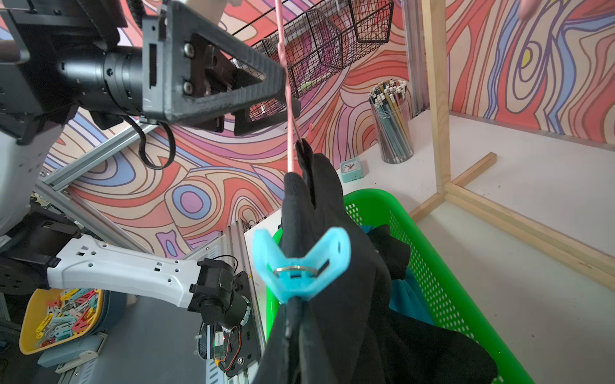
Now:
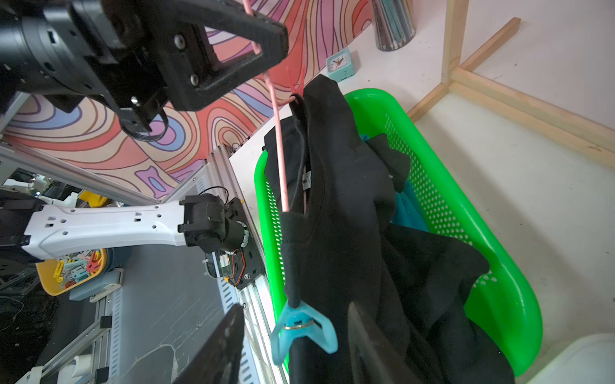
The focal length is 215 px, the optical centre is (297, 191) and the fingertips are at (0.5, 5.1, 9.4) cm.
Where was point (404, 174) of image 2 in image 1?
[404, 261]
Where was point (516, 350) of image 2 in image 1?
out of view
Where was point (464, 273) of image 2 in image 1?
[472, 374]
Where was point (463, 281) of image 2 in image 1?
[471, 381]
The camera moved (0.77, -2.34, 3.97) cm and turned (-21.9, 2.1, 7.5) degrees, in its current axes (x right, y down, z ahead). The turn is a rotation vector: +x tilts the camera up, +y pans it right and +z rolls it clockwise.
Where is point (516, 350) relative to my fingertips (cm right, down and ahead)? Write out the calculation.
Same point in image 1: out of view, so can't triangulate
Depth ≈ 18.5 cm
Right of the camera ≈ 18.9 cm
Down from the camera ≈ 12.7 cm
From the fingertips = (right, down, depth) − fingertips = (18.9, 12.7, 18.5) − (0.5, 5.1, 9.4) = (18.4, 7.6, 9.1) cm
If I closed now, would that point be between the fingertips? no
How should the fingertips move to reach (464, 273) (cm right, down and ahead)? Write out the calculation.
Same point in image 1: (472, 374)
Lens distortion: small, but non-square pixels can throw off triangulation
Depth ≈ 20.2 cm
Right of the camera ≈ 15.8 cm
Down from the camera ≈ 7.2 cm
From the fingertips = (right, down, depth) − fingertips = (15.8, 7.2, 20.2) − (0.5, 5.1, 9.4) = (15.3, 2.1, 10.8) cm
If I closed now, would that point be between the fingertips? no
